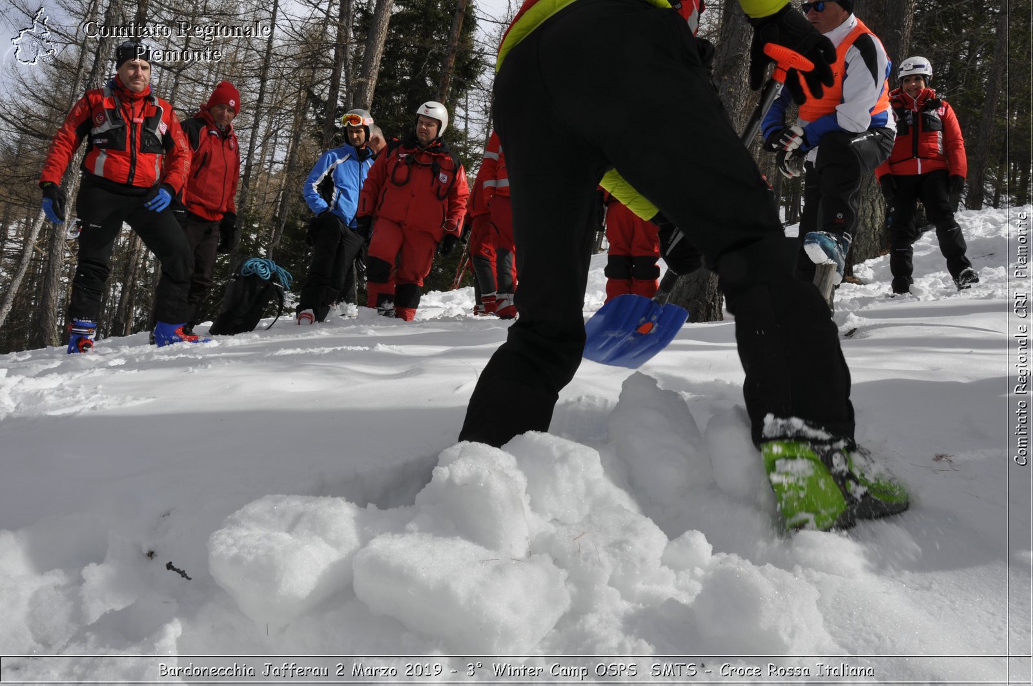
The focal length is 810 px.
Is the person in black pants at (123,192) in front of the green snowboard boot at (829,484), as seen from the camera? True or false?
False.
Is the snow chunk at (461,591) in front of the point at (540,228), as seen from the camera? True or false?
True.
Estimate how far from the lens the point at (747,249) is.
1.43 metres.
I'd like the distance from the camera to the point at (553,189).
1.55 metres.
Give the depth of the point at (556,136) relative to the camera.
1.56 metres.
